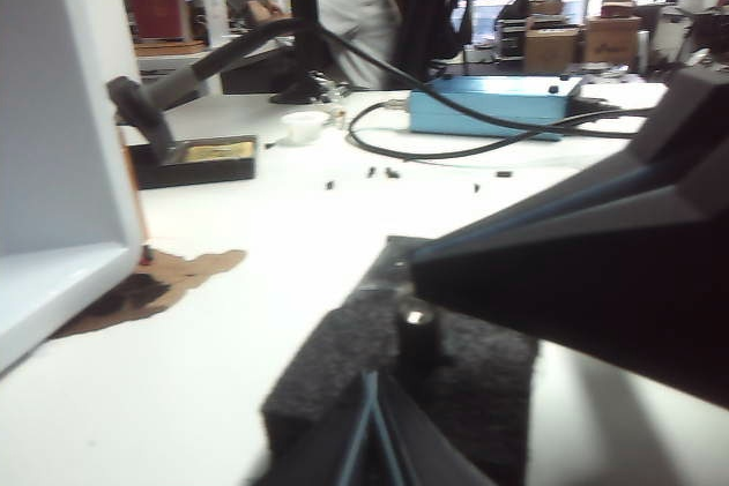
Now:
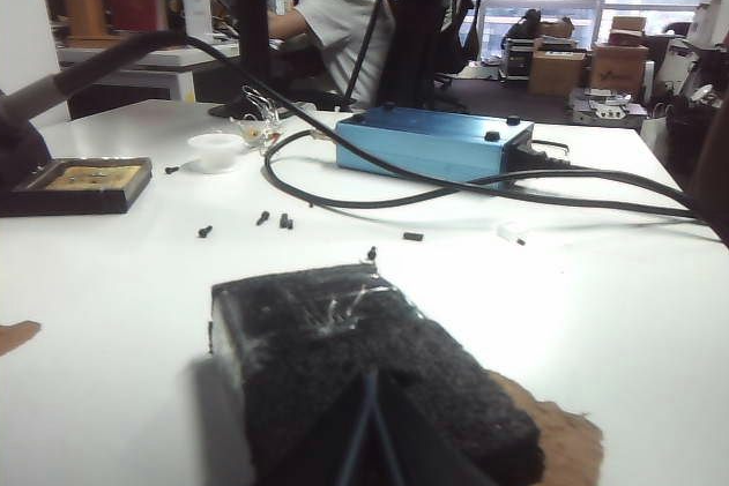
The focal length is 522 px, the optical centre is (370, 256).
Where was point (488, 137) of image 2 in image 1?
[551, 91]
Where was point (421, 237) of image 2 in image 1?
[511, 174]
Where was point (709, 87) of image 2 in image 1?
[706, 50]
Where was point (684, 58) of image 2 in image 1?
[677, 24]
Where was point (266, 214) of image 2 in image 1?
[373, 169]
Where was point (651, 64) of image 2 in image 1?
[644, 33]
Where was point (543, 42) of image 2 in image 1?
[535, 20]
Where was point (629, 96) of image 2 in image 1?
[625, 67]
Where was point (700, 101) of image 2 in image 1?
[697, 65]
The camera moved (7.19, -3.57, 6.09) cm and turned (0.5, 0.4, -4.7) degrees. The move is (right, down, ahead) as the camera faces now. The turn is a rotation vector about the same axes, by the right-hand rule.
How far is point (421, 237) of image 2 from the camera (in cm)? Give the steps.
Same point in image 1: (511, 174)
Lens distortion: small
With the camera's turn undone = (511, 174) rotated by (-0.5, -0.4, 4.7) degrees = (513, 190)
Shift in x = 513 - 421 = 92 px
Pixels from centre = 513 - 370 = 143 px
Depth = (focal length * move right - pixels from centre * move ahead) / shift = (522 * 7.19 - 143 * 6.09) / 92 = (3753.18 - 870.87) / 92 = 2882.31 / 92 = 31.3 cm
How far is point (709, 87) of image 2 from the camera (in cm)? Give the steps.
Same point in image 1: (706, 50)
Lens distortion: small
With the camera's turn undone = (706, 50) rotated by (-0.5, -0.4, 4.7) degrees = (715, 84)
Shift in x = 715 - 709 = 6 px, too small to triangulate
Depth by eye: about 374.1 cm
